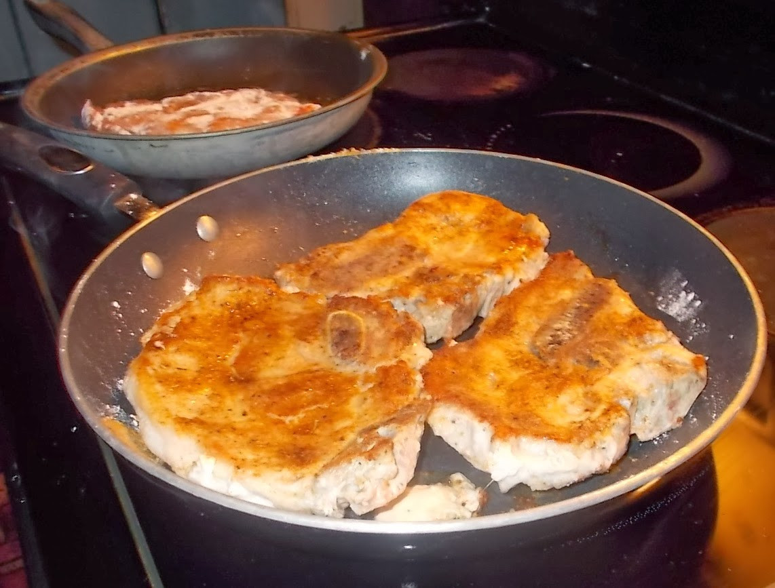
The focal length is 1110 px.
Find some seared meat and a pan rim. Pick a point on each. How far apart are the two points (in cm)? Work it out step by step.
Seared meat: pixel (283, 394), depth ≈ 51.6 cm
Pan rim: pixel (427, 527), depth ≈ 43.3 cm
Offset in the image plane ≈ 7.8 cm
Depth offset = 51.6 − 43.3 = 8.3 cm
Total distance = √(offset in the image plane² + depth offset²) = √(7.8² + 8.3²) = 11.4 cm
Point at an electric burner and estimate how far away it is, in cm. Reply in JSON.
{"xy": [621, 150], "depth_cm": 76.4}
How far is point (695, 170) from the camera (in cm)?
73.1
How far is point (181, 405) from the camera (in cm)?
50.9
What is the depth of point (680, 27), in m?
0.805
